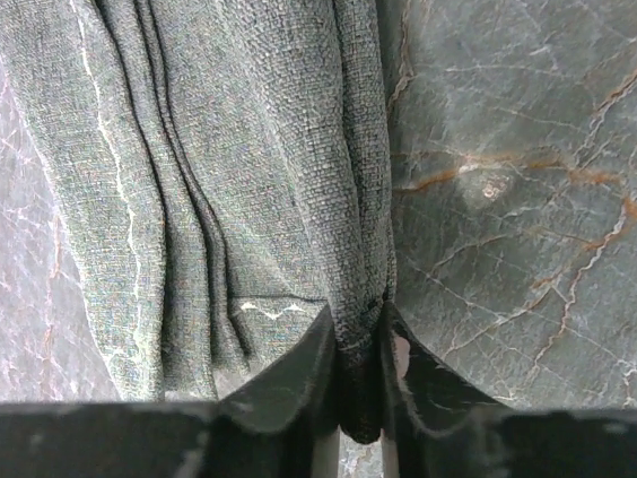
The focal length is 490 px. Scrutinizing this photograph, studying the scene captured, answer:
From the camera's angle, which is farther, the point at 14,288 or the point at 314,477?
the point at 14,288

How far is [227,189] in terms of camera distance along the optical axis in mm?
166

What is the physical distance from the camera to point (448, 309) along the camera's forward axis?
0.459 ft

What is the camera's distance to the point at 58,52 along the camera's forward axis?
0.189 meters

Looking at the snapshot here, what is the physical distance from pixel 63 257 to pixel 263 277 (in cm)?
14.0

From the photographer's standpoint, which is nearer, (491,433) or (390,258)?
(491,433)

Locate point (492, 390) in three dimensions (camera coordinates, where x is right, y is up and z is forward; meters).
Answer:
(0.052, -0.045, 0.139)

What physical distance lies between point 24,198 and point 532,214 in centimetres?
25.0

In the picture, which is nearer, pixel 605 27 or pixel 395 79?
pixel 605 27

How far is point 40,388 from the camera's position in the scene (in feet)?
1.076

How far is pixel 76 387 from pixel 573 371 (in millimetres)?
277

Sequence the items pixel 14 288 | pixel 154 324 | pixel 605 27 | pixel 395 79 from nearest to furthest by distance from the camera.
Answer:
pixel 605 27, pixel 395 79, pixel 154 324, pixel 14 288

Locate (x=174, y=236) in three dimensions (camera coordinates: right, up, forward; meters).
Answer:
(-0.051, 0.001, 0.181)

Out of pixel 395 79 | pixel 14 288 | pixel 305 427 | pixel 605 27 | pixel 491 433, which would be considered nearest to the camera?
pixel 491 433

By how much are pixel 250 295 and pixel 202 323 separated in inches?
0.84

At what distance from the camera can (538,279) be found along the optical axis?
12.2 centimetres

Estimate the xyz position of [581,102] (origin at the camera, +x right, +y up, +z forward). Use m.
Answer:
(0.059, 0.031, 0.106)

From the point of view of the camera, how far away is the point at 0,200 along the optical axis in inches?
11.00

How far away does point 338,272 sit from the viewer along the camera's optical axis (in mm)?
126

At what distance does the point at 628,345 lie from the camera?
113mm

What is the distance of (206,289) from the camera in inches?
7.08

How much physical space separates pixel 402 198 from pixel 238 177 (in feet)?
0.183
